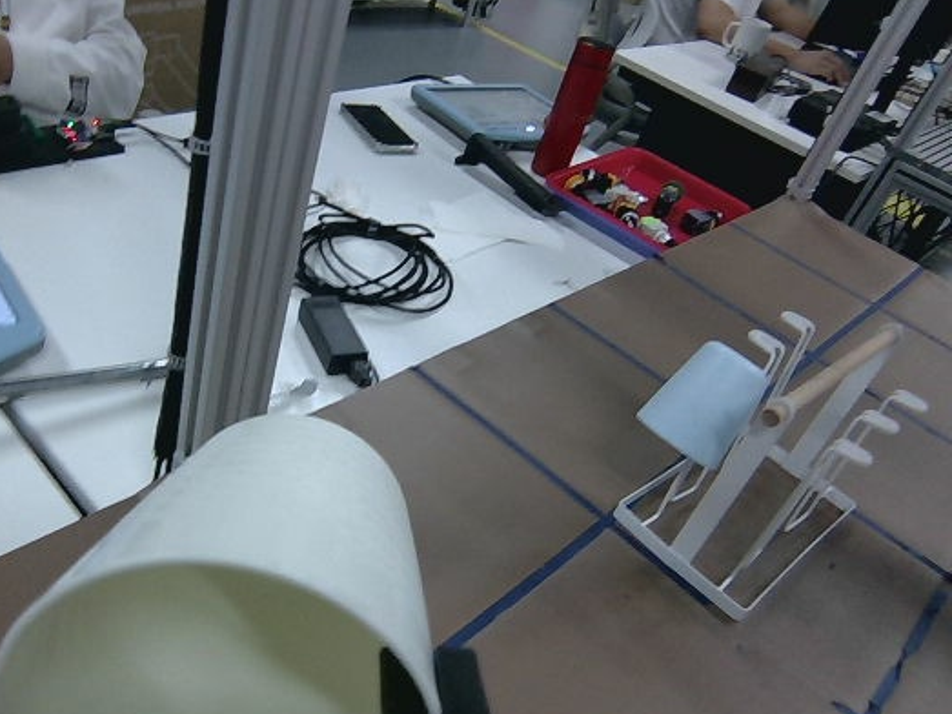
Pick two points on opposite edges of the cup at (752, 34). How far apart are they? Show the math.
Real size ≈ 13.0 cm
Endpoints: (723, 45), (770, 29)
Size in pixels = √((770 − 723)² + (45 − 29)²) = 50 px
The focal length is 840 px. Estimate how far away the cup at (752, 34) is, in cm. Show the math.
Depth = focal length × real size / size in pixels = 840 × 13.0 / 50 = 218.4 cm
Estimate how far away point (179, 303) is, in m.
0.563
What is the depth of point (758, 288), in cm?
113.5
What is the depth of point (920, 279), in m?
1.288
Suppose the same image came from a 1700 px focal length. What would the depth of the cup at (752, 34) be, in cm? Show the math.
Depth = focal length × real size / size in pixels = 1700 × 13.0 / 50 = 442.0 cm
